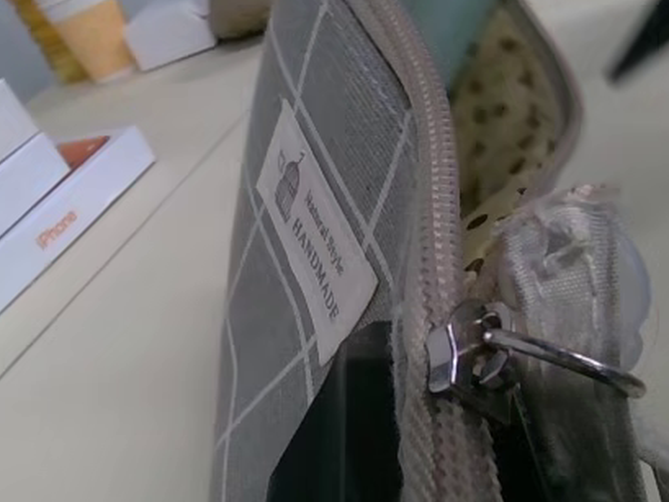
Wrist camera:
Of pixel <98, 336> and the grid pouch at pixel <313, 228>, the more distant from the viewpoint is pixel <98, 336>.
Looking through the camera, pixel <10, 432> is about 24 cm away.
Of pixel <20, 221> and pixel <534, 290>, the camera is closer to pixel <534, 290>.
Out of pixel <313, 234> and pixel <188, 179>, closest to the camera is pixel <313, 234>.
By my estimate, pixel <295, 167> is 14 cm from the camera.
